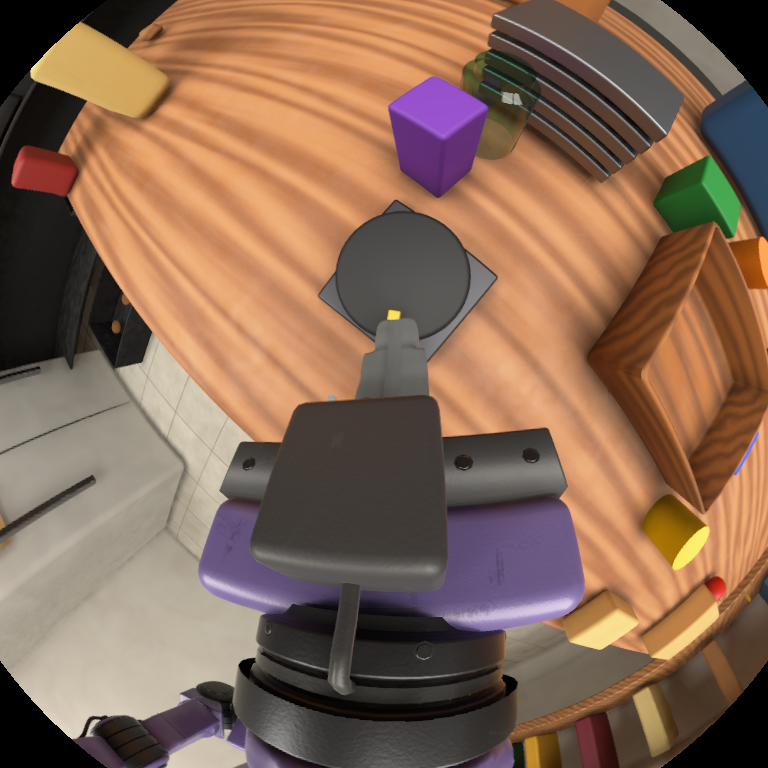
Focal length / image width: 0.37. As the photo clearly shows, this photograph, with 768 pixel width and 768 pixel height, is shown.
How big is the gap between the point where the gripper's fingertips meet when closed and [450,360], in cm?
10.9

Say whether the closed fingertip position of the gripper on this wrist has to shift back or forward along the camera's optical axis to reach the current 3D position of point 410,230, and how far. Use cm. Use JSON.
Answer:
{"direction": "forward", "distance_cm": 2.0}

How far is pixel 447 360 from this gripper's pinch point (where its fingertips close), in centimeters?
10.9

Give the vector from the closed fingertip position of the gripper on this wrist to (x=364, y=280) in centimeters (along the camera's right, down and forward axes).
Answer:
(-2.2, -4.8, 3.2)

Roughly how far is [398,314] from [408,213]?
74mm

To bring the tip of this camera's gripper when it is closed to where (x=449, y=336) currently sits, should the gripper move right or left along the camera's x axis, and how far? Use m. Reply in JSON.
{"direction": "right", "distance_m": 0.047}

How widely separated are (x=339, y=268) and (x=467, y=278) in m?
0.089

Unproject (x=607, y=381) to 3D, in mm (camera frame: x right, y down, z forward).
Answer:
(214, -2, 215)

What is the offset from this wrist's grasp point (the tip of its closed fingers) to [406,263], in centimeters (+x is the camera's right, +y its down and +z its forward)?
(0.6, -5.8, 2.6)

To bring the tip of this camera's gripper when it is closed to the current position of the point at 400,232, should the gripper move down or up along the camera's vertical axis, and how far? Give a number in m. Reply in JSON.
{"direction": "up", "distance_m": 0.080}

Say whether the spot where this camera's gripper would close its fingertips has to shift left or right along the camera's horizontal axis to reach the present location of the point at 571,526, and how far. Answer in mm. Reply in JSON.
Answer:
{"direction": "right", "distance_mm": 33}

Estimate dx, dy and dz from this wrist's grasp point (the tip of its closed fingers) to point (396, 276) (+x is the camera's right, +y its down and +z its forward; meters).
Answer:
(0.000, -0.049, 0.029)

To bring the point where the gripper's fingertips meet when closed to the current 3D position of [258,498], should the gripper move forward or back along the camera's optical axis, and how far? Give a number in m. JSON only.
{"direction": "back", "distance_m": 0.088}

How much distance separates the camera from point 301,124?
0.709ft

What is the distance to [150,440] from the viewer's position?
1.269m

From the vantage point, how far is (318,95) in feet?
0.669

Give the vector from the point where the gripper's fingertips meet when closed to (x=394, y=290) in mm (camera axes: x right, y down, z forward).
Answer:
(-2, -40, 31)

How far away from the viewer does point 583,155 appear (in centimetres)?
16.3

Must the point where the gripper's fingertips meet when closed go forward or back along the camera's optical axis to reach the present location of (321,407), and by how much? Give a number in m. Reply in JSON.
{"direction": "back", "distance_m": 0.098}

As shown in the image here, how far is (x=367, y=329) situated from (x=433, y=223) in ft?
0.291
